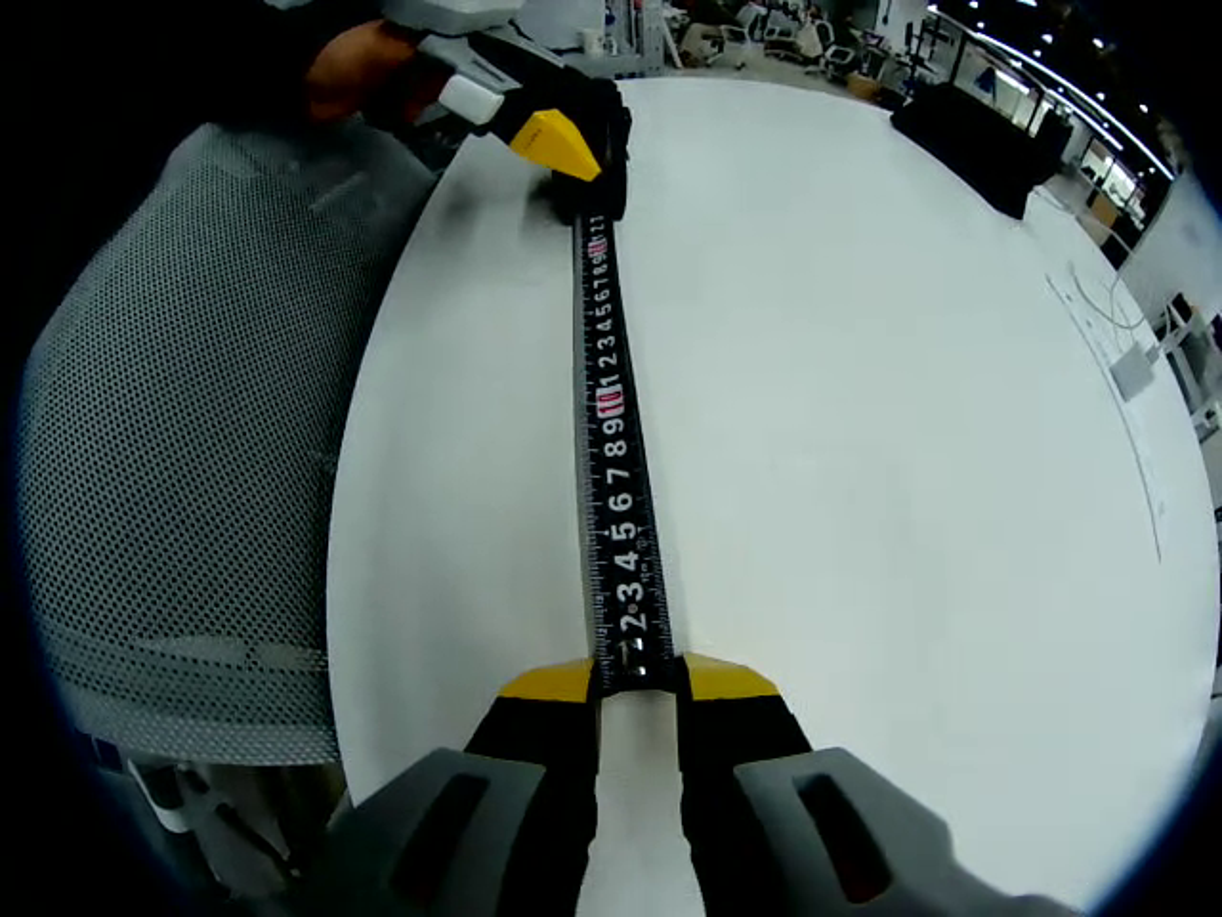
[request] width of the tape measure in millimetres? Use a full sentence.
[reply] The real-world width of the tape measure is close to 24 mm.
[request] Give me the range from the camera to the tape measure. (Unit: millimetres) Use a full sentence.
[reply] Judging by eye, the tape measure is 127 mm from the camera.
